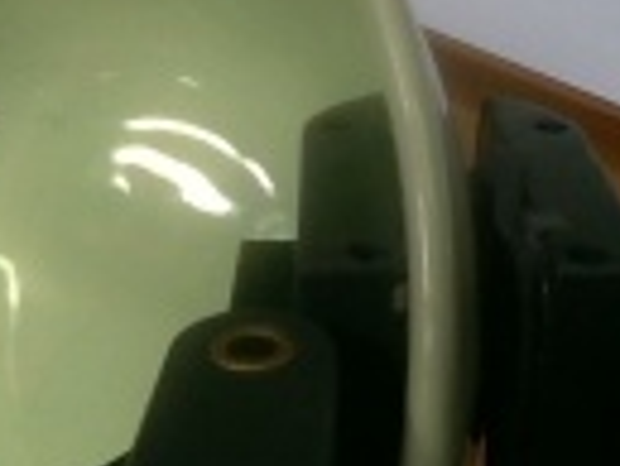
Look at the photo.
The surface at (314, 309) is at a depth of 0.08 m.
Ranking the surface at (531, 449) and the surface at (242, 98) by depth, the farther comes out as the surface at (242, 98).
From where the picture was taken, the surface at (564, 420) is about 0.08 m away.
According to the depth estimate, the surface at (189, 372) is 0.07 m from the camera.
